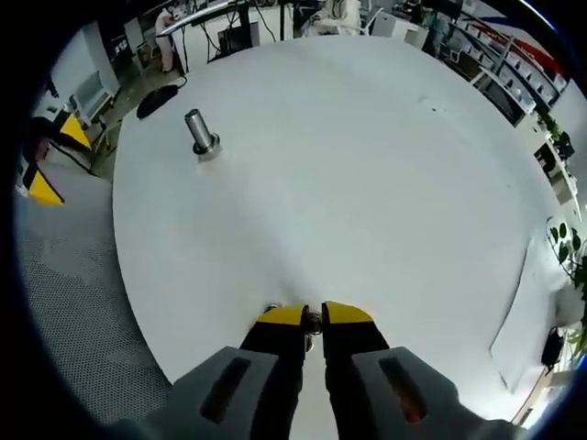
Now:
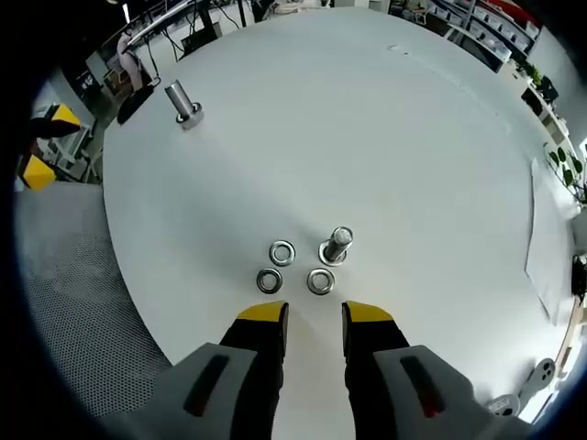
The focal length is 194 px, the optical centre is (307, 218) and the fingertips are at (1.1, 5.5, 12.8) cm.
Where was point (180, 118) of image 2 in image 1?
[197, 148]
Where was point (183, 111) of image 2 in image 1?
[201, 143]
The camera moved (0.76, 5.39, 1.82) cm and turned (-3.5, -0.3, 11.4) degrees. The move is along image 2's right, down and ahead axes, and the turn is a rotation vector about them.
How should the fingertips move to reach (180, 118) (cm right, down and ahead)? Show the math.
Same point in image 1: (197, 148)
Lens distortion: too large to triangulate
Estimated depth ≈ 17.9 cm
Right of the camera ≈ -15.9 cm
Down from the camera ≈ -12.4 cm
From the fingertips = (right, down, depth) − fingertips = (-15.9, -12.4, 17.9) − (1.1, 5.5, 12.8) = (-17.0, -17.9, 5.1) cm
Is that point where the fingertips would close? no
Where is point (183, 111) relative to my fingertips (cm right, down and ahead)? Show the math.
Same point in image 1: (201, 143)
Lens distortion: too large to triangulate
Estimated depth ≈ 16.9 cm
Right of the camera ≈ -14.7 cm
Down from the camera ≈ -12.7 cm
From the fingertips = (right, down, depth) − fingertips = (-14.7, -12.7, 16.9) − (1.1, 5.5, 12.8) = (-15.8, -18.2, 4.1) cm
Is that point where the fingertips would close? no
